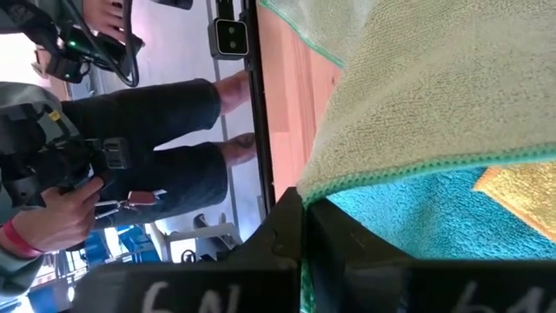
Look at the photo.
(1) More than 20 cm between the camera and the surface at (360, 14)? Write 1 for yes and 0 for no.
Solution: 1
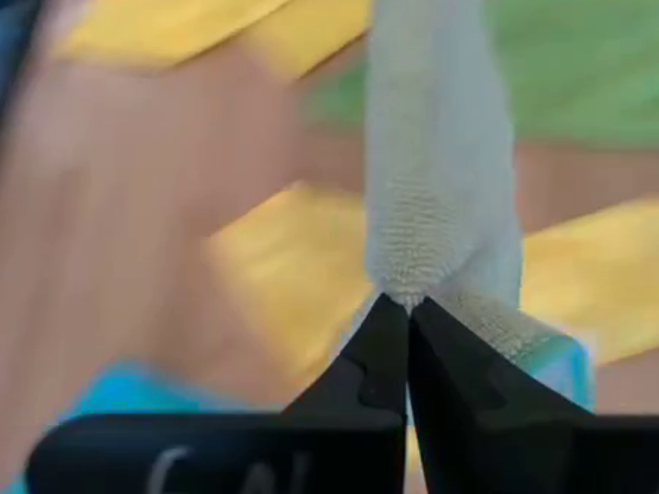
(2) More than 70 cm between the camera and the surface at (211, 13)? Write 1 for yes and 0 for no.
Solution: 0
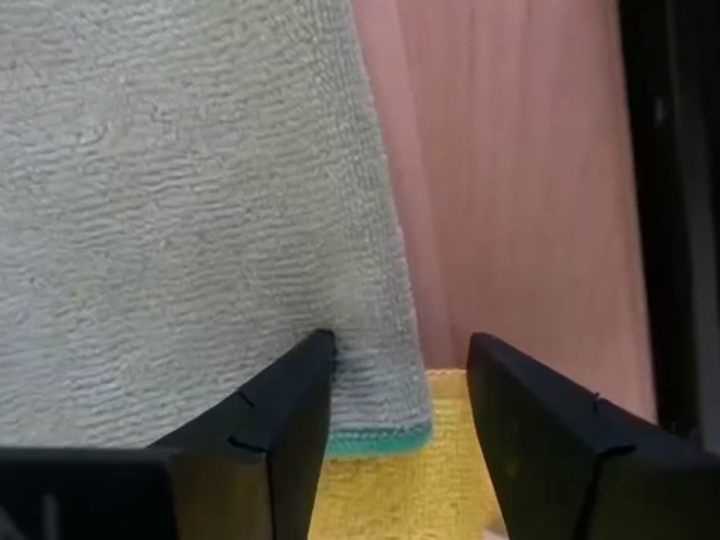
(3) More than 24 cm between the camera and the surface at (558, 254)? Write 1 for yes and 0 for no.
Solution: 0
